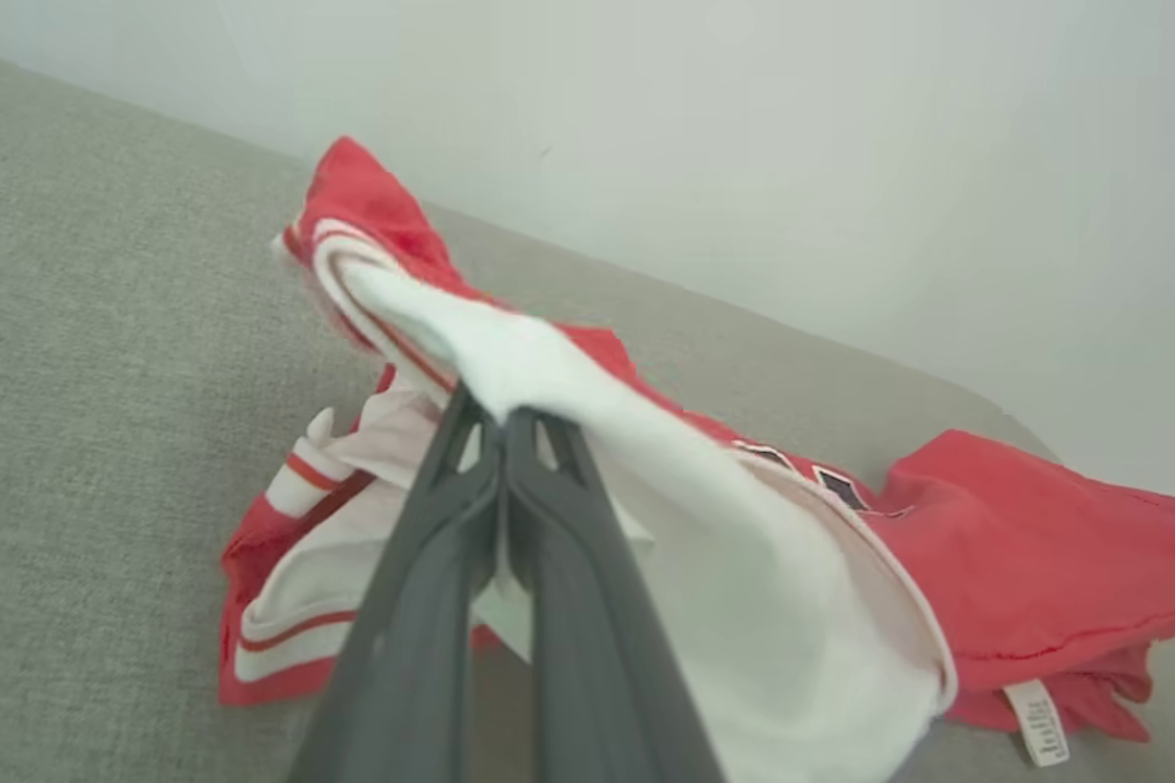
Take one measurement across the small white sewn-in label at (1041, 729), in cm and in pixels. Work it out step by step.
Real span ≈ 3.3 cm
Endpoints: (1022, 682), (1056, 764)
Apparent span = √((1056 - 1022)² + (764 - 682)²) = 89 px
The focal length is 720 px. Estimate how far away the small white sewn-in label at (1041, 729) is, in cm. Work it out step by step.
Distance = focal length × real span / apparent span = 720 × 3.3 / 89 = 26.7 cm
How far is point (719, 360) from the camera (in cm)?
42.3
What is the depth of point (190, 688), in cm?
16.9
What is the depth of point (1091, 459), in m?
0.949
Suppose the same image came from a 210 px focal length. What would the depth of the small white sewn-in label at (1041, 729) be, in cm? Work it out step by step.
Distance = focal length × real span / apparent span = 210 × 3.3 / 89 = 7.8 cm
